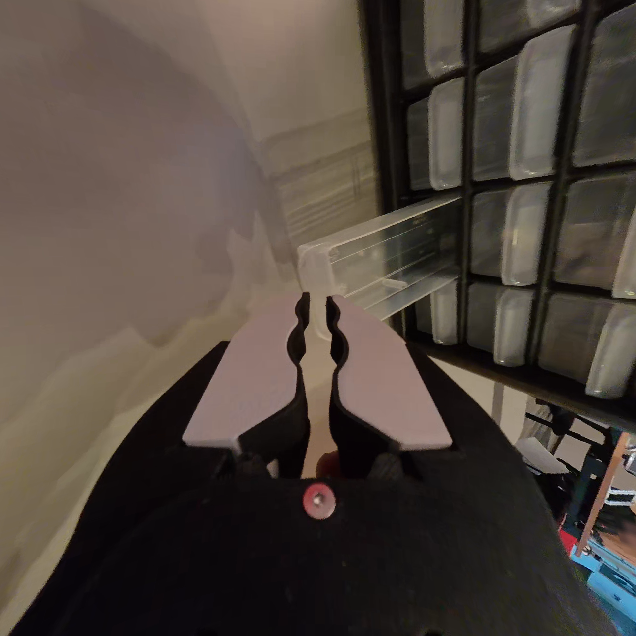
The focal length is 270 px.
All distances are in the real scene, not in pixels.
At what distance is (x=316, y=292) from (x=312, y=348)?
6.7 cm

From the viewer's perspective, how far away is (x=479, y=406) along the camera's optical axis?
72 millimetres

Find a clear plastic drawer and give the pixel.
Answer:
(385,254)

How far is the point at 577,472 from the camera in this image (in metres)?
2.614

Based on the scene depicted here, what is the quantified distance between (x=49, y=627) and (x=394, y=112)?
24.5 centimetres

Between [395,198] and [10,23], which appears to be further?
[395,198]

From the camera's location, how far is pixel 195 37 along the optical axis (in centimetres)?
12.3

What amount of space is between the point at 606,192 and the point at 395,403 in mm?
148

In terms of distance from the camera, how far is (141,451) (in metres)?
0.060

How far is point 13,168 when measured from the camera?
0.101 m

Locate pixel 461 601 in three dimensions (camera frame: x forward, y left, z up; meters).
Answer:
(0.039, -0.021, -0.041)

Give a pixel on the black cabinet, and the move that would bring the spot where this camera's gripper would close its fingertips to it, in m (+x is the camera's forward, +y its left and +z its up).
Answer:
[468, 192], offset (0.025, -0.094, 0.069)

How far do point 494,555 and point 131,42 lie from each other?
0.653 feet

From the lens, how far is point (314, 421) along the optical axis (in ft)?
0.754

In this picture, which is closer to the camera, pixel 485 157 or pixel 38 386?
pixel 38 386

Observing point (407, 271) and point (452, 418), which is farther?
point (407, 271)

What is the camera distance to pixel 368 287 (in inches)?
8.20

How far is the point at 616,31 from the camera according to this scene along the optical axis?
10.4cm

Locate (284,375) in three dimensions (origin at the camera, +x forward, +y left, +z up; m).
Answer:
(0.080, 0.010, -0.017)
